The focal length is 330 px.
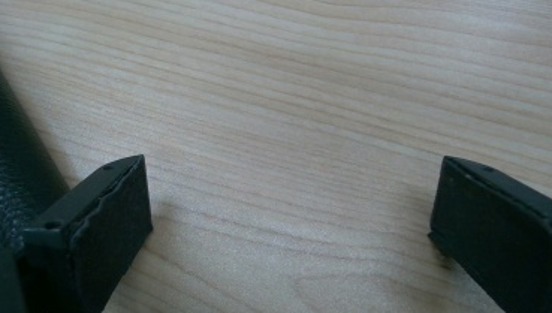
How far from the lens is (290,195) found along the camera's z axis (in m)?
0.103

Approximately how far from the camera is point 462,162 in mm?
80

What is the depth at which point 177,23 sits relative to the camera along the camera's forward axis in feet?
0.446

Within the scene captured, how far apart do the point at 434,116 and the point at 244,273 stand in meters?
0.085

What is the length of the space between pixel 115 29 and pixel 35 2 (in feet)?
0.146

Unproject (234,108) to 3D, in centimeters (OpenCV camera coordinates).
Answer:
(-1.5, -1.7, 11.7)

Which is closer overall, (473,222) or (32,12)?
(473,222)

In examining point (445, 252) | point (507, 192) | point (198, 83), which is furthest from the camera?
point (198, 83)

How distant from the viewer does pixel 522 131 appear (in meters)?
0.116

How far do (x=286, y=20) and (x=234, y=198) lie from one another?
8.2cm

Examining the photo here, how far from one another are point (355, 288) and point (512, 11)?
138mm

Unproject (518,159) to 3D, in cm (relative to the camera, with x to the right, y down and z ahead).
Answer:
(8.0, 0.1, 11.1)

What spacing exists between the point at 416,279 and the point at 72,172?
0.110m

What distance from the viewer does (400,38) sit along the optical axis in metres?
0.135

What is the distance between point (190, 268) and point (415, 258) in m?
0.064

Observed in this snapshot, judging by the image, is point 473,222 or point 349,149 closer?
point 473,222

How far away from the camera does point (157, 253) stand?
9.4cm

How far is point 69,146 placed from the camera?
0.354 ft

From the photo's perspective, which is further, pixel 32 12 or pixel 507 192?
pixel 32 12

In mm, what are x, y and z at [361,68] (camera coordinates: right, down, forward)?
(33, -34, 127)

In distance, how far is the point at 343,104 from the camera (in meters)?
0.119

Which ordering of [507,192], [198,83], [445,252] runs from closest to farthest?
[507,192], [445,252], [198,83]

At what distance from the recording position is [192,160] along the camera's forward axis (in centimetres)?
10.7
